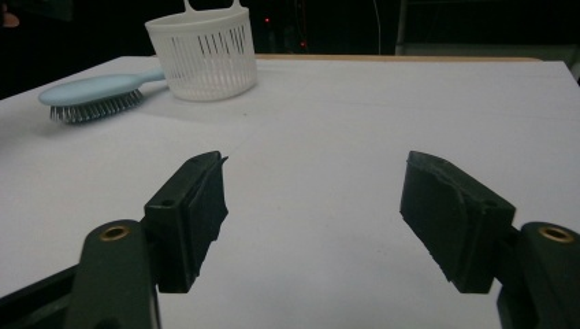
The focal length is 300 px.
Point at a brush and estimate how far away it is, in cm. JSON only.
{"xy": [85, 99], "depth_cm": 34.5}
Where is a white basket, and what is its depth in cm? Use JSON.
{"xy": [201, 41], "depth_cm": 33.3}
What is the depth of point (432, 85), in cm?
34.0
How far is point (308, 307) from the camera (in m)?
0.14
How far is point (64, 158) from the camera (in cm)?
30.0
